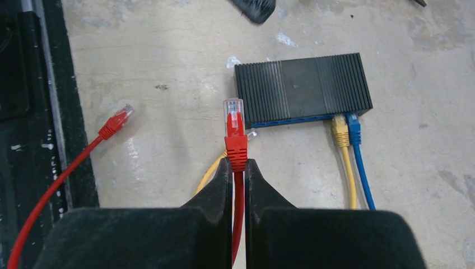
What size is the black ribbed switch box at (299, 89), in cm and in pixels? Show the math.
Real span: about 13.7 cm
Opposite edges: (239, 97), (366, 82)
Apparent span = sqrt((366 - 239)^2 + (97 - 82)^2) = 128 px
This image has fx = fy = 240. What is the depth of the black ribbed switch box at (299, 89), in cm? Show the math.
Depth = focal length * real span / apparent span = 240 * 13.7 / 128 = 25.7 cm
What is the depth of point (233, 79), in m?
0.283
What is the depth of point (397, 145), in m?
0.274
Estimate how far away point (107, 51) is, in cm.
28.6
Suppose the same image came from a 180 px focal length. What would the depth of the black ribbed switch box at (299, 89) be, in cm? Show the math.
Depth = focal length * real span / apparent span = 180 * 13.7 / 128 = 19.3 cm
